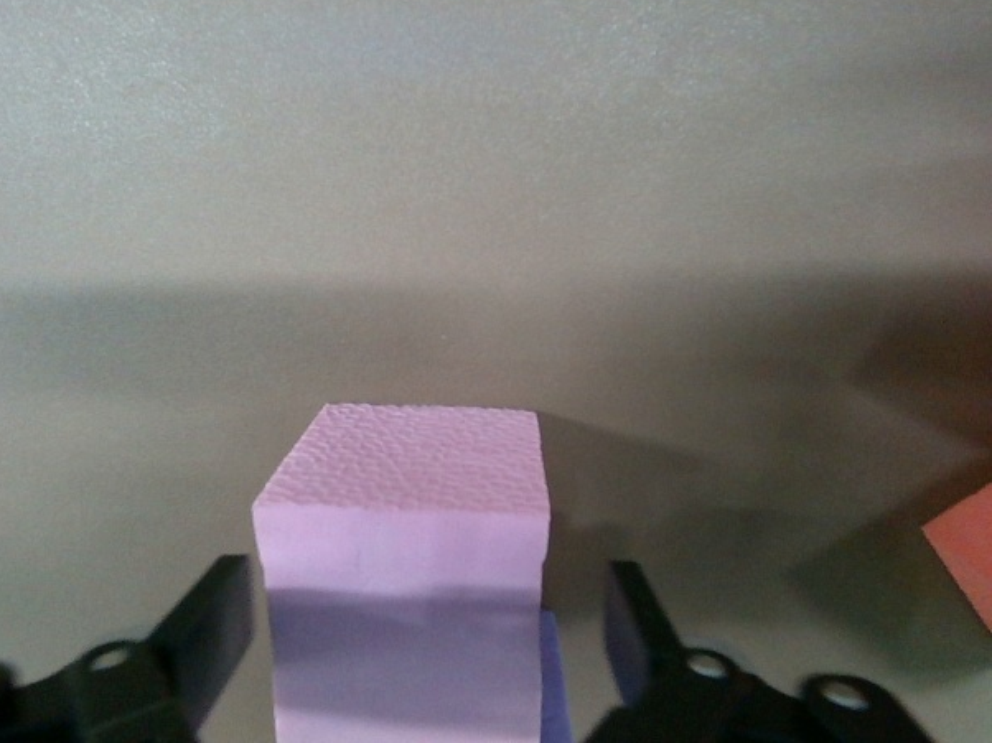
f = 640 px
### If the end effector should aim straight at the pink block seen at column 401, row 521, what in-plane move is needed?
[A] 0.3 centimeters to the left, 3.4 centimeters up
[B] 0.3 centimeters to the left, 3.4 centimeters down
[A] 0.3 centimeters to the left, 3.4 centimeters up

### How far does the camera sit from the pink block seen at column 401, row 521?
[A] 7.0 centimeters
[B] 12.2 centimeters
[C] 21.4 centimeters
[B] 12.2 centimeters

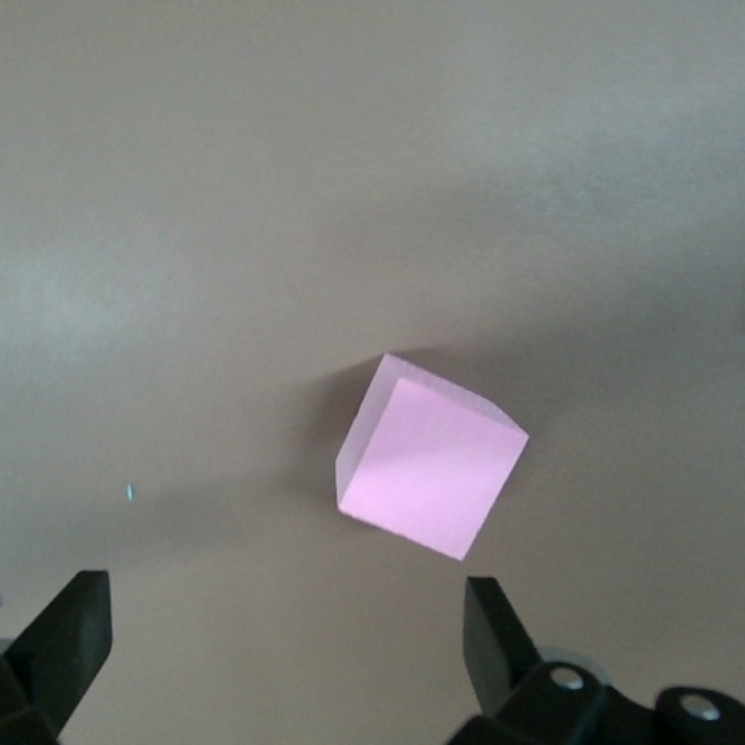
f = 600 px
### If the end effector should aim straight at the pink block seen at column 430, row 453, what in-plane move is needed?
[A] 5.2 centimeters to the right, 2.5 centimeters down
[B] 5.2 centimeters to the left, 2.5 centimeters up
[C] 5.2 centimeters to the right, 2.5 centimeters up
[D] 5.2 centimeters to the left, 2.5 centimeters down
[C] 5.2 centimeters to the right, 2.5 centimeters up

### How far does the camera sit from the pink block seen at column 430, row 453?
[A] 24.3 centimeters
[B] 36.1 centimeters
[A] 24.3 centimeters

